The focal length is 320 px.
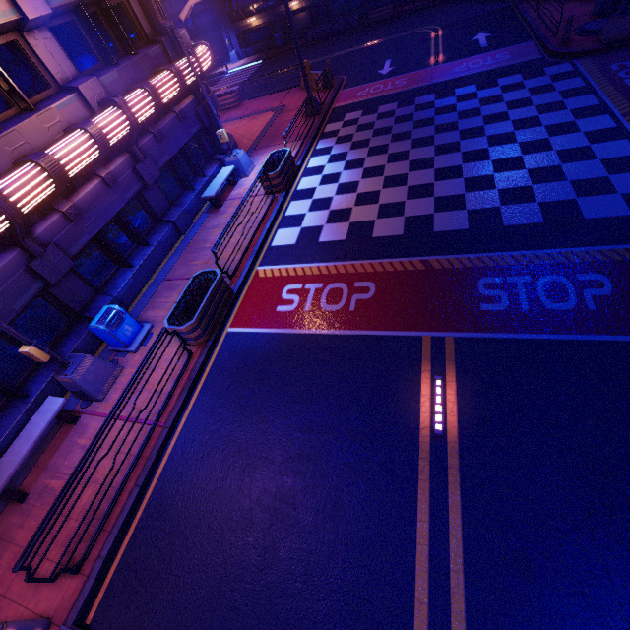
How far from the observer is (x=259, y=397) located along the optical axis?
7.48 metres

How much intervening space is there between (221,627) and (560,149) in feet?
48.8

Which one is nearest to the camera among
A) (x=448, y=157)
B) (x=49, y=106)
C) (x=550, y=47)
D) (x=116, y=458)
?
(x=116, y=458)

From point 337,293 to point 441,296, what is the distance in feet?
8.99

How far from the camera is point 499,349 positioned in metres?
6.56

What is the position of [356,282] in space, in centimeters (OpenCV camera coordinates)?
(119, -94, 898)

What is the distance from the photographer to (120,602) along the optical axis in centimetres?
560

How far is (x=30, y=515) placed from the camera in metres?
6.99

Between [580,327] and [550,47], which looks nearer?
[580,327]

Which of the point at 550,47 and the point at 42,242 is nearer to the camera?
the point at 42,242

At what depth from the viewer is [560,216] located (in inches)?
330

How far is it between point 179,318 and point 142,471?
3.72 meters

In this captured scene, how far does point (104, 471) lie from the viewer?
23.5 ft

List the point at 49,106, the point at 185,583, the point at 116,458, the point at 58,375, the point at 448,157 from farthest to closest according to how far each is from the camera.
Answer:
the point at 448,157 > the point at 49,106 > the point at 58,375 > the point at 116,458 > the point at 185,583

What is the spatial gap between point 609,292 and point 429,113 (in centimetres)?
1178

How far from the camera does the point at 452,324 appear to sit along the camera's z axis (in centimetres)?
725

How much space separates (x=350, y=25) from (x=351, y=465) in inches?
1551

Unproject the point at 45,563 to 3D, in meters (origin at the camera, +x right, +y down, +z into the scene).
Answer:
(-5.32, 4.91, 6.22)

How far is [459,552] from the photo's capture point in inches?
187

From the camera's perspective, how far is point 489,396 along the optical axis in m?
6.05

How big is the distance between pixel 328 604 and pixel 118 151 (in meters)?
13.6

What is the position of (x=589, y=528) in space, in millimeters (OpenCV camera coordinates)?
(3950, 3071, 4539)

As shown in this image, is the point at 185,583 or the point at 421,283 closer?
the point at 185,583
